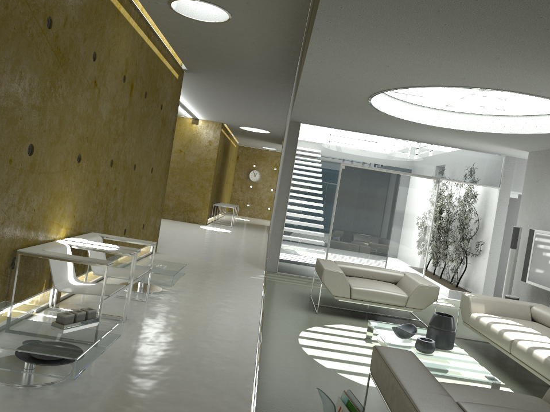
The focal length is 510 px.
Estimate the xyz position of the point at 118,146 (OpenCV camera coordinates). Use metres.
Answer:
(-1.88, -0.71, 6.14)

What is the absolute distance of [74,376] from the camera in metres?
2.95

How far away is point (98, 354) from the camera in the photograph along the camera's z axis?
3.36m

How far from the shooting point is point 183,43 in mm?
7219

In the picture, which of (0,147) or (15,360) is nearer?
(15,360)

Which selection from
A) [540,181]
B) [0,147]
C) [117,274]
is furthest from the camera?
[540,181]

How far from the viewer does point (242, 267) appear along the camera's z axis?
9058 mm

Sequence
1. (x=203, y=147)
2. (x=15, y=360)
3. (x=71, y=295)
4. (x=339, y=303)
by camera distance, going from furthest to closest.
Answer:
(x=203, y=147) → (x=339, y=303) → (x=71, y=295) → (x=15, y=360)

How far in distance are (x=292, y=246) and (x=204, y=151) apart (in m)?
7.90

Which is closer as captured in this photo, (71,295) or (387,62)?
(387,62)

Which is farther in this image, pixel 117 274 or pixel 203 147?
pixel 203 147

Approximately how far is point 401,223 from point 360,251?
0.88 meters

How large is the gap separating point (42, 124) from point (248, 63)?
14.0ft

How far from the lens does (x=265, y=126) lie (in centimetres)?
1524

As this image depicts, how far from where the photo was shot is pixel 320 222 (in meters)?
9.05

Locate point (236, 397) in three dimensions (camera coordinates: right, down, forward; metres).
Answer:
(-0.26, 1.31, 3.47)

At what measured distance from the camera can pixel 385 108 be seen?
6.76m

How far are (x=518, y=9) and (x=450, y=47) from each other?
33.9 inches

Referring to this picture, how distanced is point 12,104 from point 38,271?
1.57 meters

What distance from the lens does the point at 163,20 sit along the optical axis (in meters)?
6.29

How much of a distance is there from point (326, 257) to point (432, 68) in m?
5.09

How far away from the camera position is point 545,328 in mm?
5462

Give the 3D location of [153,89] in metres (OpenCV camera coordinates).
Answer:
(-1.74, -1.68, 7.30)
